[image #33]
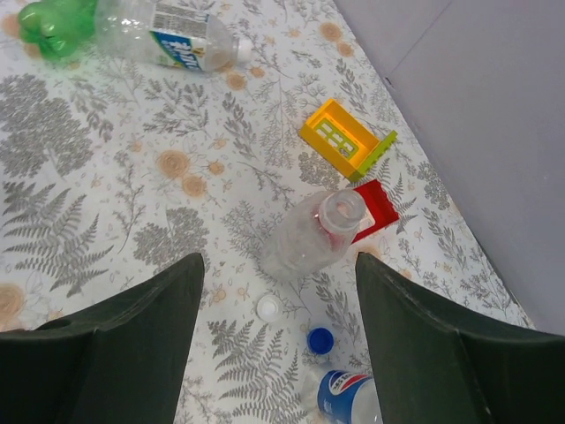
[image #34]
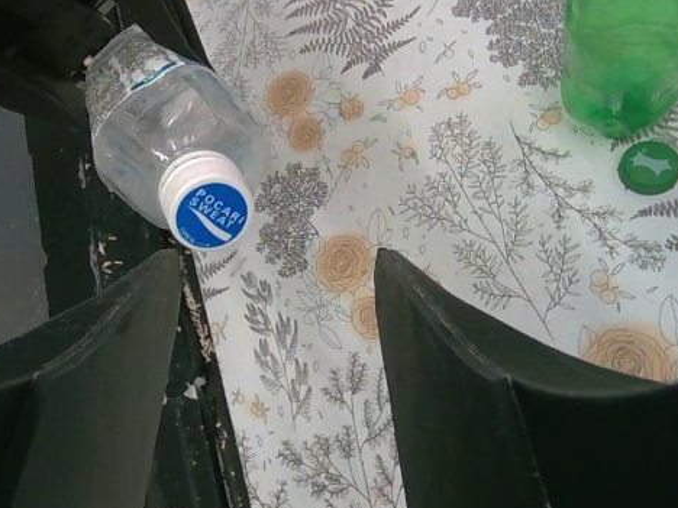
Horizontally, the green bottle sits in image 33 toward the left.
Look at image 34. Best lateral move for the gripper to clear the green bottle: left.
